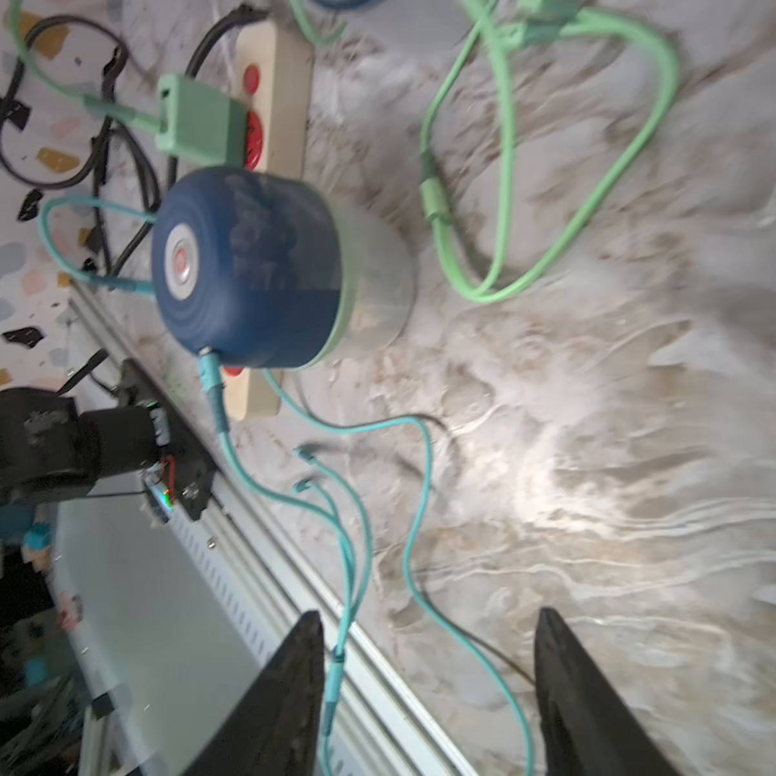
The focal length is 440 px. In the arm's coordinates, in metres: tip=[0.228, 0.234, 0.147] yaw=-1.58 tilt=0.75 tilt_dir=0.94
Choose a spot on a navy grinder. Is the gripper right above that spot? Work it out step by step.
Navy grinder: at (249, 269)
Going straight down, the gripper lands at: (604, 491)
Gap right in the image ≈ -0.108 m
Gap up in the image ≈ 0.088 m
Image right, in the arm's axes = (cos(yaw), sin(yaw)) = (cos(-1.58), sin(-1.58)) = (-0.009, -1.000)
Image up, in the arm's axes = (-sin(yaw), cos(yaw)) = (1.000, -0.009)
Move = gap right · image right + gap up · image up = -0.108 · (-0.009, -1.000) + 0.088 · (1.000, -0.009) = (0.089, 0.107) m
Goal = tip + move = (0.228, 0.234) + (0.089, 0.107) = (0.317, 0.341) m
Length of the move = √(0.089² + 0.107²) = 0.139 m
Lined up (within 0.02 m)? 0.139 ≥ 0.02, so no
